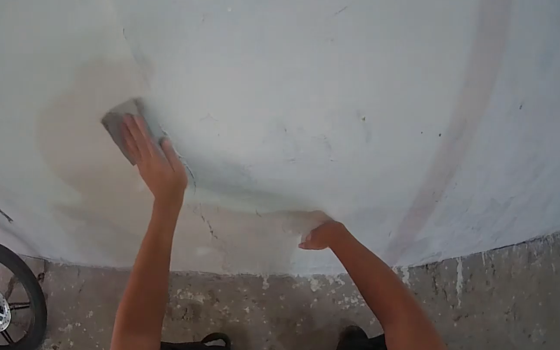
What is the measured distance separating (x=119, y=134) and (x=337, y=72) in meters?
0.349

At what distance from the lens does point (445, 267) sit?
0.831 meters

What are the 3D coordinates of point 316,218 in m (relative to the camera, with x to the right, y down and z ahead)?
(0.085, 0.100, 0.609)

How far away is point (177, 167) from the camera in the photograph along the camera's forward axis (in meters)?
0.415

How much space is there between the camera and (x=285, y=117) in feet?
1.298

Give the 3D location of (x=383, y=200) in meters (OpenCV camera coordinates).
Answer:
(0.233, 0.053, 0.562)

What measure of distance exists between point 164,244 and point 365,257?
0.334 meters

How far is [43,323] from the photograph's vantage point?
618 mm

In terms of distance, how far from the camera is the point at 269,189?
51.9 centimetres

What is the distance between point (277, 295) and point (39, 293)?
0.929 m

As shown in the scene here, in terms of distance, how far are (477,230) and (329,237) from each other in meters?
0.576

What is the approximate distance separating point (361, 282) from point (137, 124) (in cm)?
44.3

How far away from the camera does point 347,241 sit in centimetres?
49.1

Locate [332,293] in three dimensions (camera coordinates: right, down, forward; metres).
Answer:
(0.183, 0.381, 0.806)

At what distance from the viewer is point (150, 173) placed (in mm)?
408

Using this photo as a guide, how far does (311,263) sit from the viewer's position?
0.849m

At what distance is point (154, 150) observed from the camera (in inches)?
15.62
